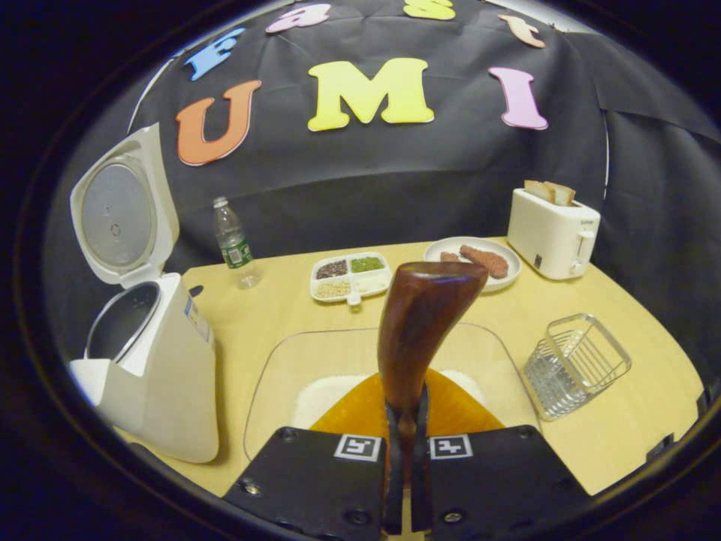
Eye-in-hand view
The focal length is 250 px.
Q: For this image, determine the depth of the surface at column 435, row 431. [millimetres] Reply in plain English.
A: From the viewpoint of this photo, the surface at column 435, row 431 is 70 millimetres away.
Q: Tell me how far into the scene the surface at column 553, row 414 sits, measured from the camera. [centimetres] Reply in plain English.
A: The depth of the surface at column 553, row 414 is 14.4 centimetres.
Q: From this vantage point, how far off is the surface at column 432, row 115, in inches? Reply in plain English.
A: The camera is separated from the surface at column 432, row 115 by 20.9 inches.
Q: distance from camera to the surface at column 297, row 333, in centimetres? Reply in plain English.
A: The z-distance from the camera to the surface at column 297, row 333 is 36.6 centimetres.
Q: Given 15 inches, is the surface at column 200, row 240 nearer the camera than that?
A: No.
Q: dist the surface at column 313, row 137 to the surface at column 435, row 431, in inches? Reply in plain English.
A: A straight line from the surface at column 313, row 137 to the surface at column 435, row 431 would be 28.2 inches long.
